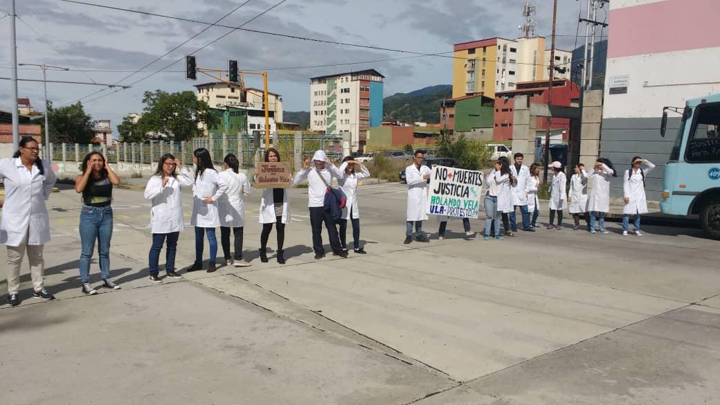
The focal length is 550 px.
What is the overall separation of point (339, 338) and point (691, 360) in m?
3.20

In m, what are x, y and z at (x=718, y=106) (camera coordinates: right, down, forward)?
(7.73, -2.08, 11.84)

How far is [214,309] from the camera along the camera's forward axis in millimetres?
6285

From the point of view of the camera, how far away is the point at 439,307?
644 cm

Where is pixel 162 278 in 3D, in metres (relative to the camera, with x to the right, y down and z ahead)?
(-2.78, 1.07, 7.71)

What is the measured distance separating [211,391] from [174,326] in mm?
1731

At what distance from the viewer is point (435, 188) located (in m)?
11.2

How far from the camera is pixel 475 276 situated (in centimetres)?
812

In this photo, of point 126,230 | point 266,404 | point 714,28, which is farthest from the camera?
point 714,28

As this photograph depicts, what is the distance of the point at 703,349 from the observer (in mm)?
5191

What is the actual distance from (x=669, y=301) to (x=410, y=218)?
201 inches

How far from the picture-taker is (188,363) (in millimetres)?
4672

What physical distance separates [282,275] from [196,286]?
129cm

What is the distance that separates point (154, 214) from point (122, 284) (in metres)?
1.03

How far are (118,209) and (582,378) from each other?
616 inches

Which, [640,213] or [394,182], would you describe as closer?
[640,213]

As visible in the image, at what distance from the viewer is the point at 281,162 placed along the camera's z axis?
8.70 m

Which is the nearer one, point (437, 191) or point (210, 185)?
point (210, 185)

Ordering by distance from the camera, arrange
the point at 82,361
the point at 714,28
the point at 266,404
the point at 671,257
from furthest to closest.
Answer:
the point at 714,28
the point at 671,257
the point at 82,361
the point at 266,404

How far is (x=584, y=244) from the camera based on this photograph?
11281 millimetres

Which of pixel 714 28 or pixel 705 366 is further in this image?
pixel 714 28

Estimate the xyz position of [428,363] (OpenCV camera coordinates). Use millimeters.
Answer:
(597, 1398, 4754)

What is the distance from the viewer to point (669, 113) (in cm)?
1894
